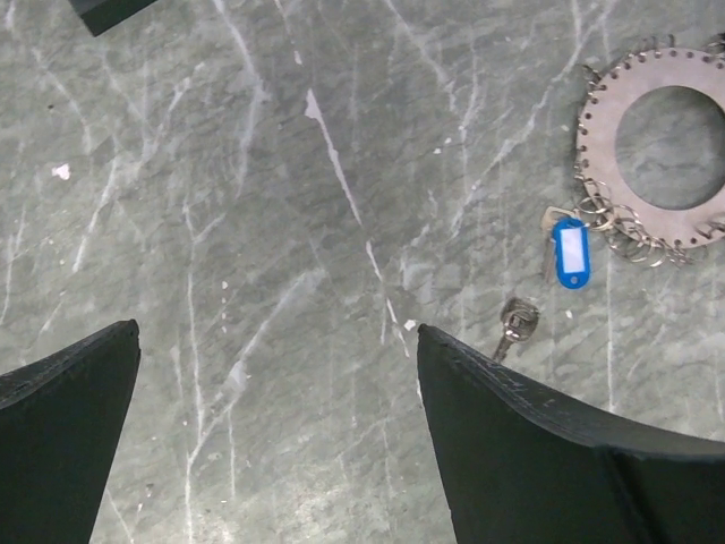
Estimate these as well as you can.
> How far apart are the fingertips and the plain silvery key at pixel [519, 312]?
244 mm
